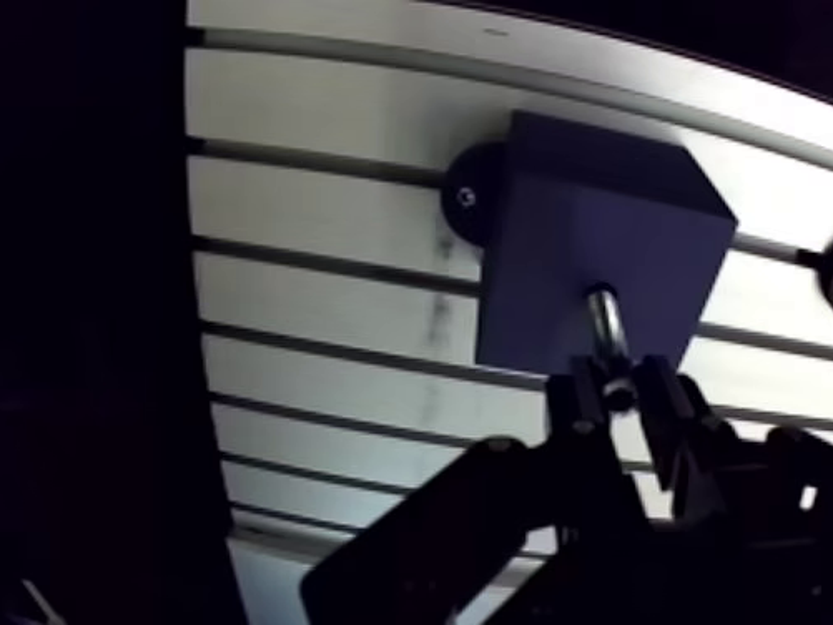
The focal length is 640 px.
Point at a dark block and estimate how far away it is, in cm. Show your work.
Location: (616, 218)
Edge pixels: (495, 237), (711, 282)
Size in the image = sqrt((711 - 495)^2 + (282 - 237)^2) = 221 px
Real size ≈ 7.4 cm
Depth = focal length * real size / size in the image = 640 * 7.4 / 221 = 21.4 cm
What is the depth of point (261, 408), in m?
0.34
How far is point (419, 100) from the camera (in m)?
0.24
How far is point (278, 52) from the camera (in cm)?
23.3
